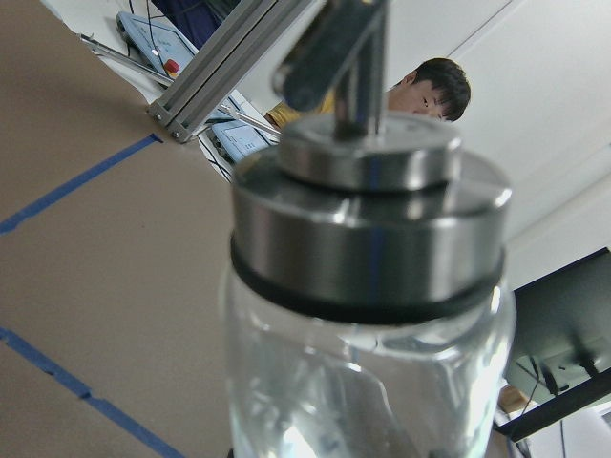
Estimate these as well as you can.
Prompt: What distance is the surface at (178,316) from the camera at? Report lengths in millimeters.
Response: 419 millimeters.

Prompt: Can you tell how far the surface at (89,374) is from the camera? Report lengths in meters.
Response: I'd say 0.319 meters.

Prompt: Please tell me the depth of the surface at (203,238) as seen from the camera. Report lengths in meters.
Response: Roughly 0.529 meters from the viewpoint.

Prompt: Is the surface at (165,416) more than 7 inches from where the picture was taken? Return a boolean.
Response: True

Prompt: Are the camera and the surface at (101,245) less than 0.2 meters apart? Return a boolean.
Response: False

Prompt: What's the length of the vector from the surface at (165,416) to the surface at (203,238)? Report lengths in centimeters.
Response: Around 22.9 centimeters.

